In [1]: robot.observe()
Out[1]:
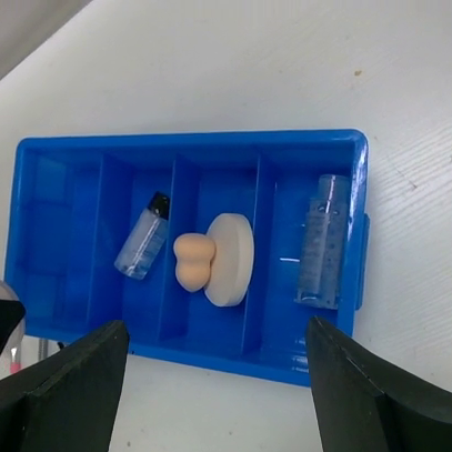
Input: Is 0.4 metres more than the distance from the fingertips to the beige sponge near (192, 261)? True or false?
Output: true
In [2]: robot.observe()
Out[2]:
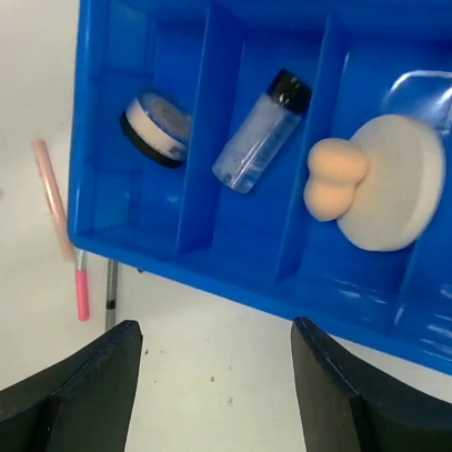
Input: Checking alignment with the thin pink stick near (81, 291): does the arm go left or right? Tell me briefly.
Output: Hmm, left.
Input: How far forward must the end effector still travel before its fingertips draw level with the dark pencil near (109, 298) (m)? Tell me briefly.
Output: Approx. 0.187 metres.
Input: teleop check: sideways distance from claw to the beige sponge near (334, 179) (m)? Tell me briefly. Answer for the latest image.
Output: Close to 0.072 metres to the right.
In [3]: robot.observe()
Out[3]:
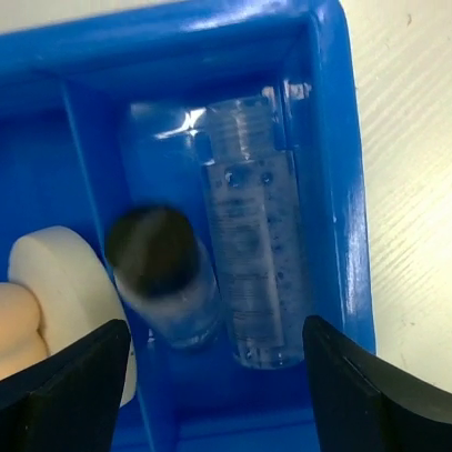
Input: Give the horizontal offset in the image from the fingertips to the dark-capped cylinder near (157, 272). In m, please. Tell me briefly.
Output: Roughly 0.021 metres to the left.
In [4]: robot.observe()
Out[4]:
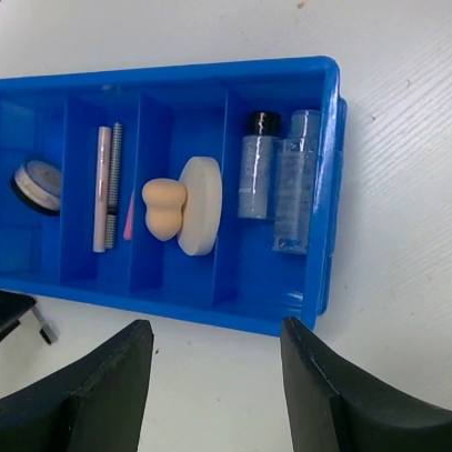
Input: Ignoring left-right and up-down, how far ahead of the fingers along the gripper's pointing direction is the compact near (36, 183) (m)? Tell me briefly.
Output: Something like 0.263 metres.
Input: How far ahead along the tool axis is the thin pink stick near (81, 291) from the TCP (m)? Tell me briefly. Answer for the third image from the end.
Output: 0.202 metres from the fingertips.
